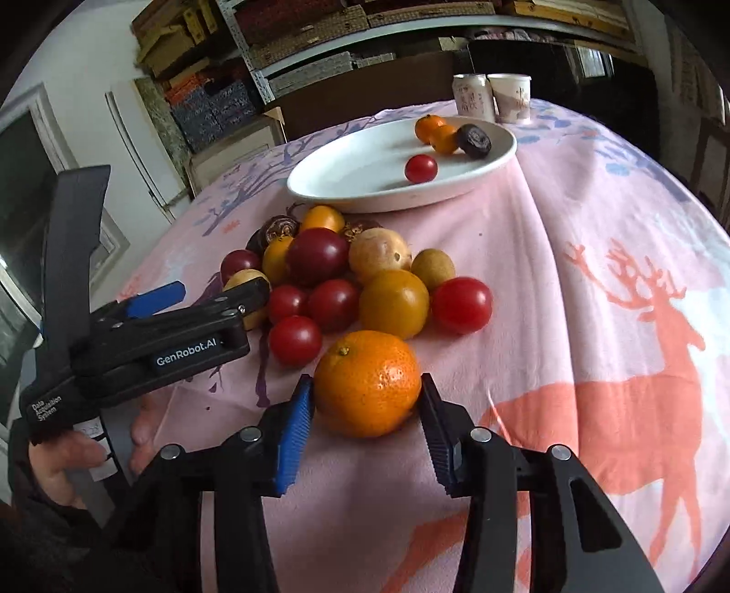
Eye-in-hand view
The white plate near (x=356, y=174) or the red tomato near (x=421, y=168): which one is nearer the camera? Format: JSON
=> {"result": "red tomato"}
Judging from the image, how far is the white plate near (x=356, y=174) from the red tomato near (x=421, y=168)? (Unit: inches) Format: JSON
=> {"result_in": 4.3}
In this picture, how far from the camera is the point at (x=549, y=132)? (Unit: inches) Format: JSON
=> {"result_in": 10.8}
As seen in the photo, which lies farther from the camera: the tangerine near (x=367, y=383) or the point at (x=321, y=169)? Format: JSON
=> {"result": "point at (x=321, y=169)"}
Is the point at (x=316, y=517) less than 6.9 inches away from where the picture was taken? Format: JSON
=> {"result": true}
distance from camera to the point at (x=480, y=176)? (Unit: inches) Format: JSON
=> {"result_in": 7.4}
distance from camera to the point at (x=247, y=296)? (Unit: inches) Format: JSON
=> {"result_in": 5.9}
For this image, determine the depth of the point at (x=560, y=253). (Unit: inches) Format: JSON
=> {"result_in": 5.9}
